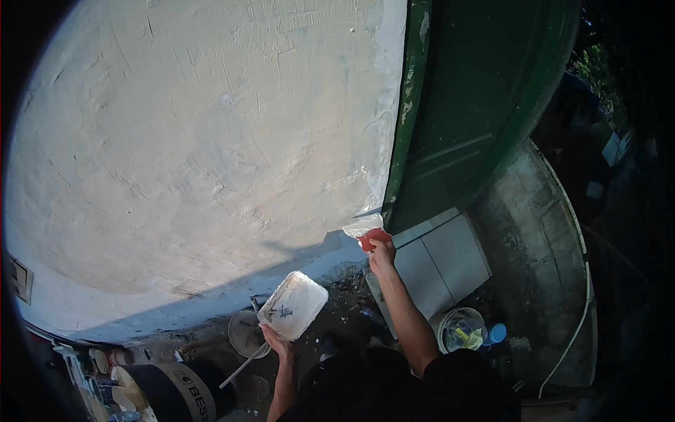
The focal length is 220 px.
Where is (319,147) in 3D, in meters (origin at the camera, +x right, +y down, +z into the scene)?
(-0.028, -0.113, 0.368)

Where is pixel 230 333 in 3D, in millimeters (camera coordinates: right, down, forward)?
(-662, 768, 1082)

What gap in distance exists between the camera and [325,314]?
4.681ft

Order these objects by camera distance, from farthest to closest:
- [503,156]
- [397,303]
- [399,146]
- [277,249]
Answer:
1. [503,156]
2. [277,249]
3. [399,146]
4. [397,303]

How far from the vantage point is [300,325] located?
0.50 m

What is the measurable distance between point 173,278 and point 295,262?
0.46 metres

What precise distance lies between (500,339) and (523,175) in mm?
1109

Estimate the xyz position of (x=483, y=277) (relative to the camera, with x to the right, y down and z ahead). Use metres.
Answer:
(1.170, 0.520, 1.351)

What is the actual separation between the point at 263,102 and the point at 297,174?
0.17 m

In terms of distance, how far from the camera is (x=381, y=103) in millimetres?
334

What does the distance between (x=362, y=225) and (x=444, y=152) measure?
1.712 ft

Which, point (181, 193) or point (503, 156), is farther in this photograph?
point (503, 156)

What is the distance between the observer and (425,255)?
1.51 meters

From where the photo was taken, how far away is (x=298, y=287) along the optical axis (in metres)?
0.55

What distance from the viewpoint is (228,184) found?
1.119 feet

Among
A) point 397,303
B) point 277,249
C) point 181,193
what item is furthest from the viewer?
point 277,249

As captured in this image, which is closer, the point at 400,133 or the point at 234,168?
the point at 234,168

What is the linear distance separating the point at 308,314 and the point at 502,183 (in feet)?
4.55

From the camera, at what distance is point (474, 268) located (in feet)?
4.60

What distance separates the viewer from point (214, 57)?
0.17 meters

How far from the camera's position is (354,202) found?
1.969 feet

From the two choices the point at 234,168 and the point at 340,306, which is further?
the point at 340,306

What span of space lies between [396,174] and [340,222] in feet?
0.73
